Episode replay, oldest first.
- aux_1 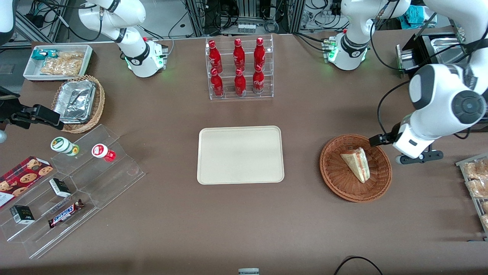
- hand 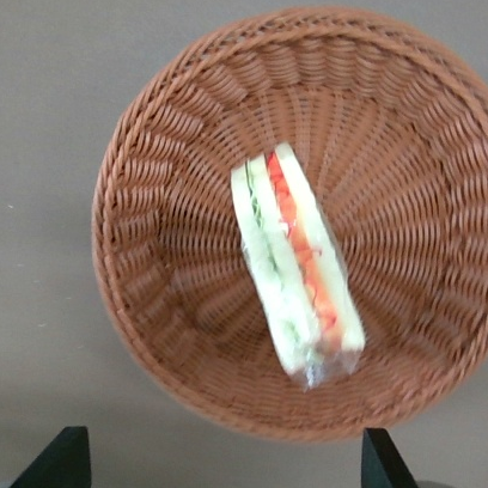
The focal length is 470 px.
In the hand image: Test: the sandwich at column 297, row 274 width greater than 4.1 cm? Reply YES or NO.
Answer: YES.
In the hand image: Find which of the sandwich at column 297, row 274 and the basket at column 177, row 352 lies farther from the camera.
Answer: basket
